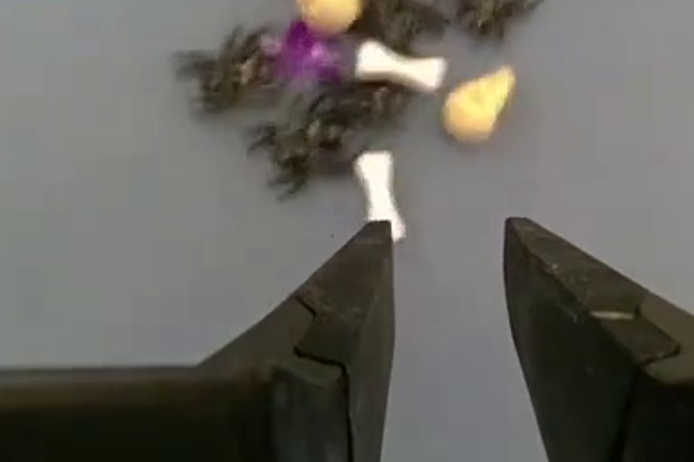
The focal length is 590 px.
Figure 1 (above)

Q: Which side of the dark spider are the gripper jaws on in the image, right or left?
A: Left.
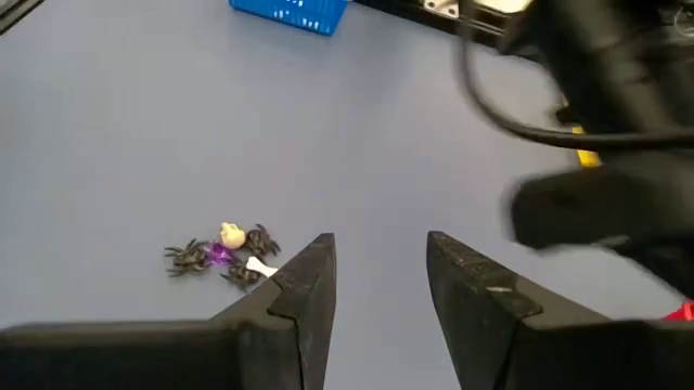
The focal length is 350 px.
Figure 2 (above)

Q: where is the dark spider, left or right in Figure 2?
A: Left.
